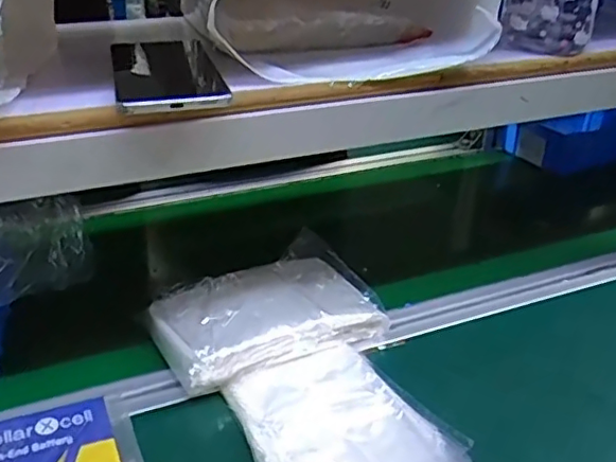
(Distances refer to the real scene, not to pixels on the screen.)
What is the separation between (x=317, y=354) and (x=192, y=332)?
10.7cm

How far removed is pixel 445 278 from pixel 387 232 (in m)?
0.157

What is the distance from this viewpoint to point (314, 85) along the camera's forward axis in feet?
1.511

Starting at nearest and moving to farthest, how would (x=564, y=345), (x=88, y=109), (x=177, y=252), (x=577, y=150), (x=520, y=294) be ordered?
1. (x=88, y=109)
2. (x=564, y=345)
3. (x=520, y=294)
4. (x=177, y=252)
5. (x=577, y=150)

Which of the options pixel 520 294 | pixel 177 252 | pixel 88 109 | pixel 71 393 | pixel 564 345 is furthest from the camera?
pixel 177 252

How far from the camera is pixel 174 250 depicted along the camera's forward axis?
0.739 meters

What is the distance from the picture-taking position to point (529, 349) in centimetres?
56.3

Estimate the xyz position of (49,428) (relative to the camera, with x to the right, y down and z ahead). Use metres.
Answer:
(-0.137, 0.105, 0.332)

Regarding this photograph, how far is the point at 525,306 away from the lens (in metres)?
0.631

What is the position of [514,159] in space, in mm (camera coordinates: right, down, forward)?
(303, -105, 931)

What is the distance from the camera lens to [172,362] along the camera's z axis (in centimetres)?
51.6

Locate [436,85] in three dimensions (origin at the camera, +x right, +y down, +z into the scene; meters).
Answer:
(0.103, -0.117, 0.511)

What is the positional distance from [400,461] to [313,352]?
13.0 cm

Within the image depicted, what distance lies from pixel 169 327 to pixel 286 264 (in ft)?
0.455

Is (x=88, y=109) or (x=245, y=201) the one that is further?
(x=245, y=201)

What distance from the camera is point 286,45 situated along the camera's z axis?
547mm

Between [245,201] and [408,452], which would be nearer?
[408,452]

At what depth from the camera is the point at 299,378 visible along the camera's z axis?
50.9cm

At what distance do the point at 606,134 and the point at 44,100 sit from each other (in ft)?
2.379

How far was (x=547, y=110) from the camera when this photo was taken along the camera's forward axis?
0.568 meters

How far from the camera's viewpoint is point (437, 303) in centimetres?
62.1

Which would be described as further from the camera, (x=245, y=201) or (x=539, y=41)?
(x=245, y=201)

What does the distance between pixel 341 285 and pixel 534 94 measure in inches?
9.51
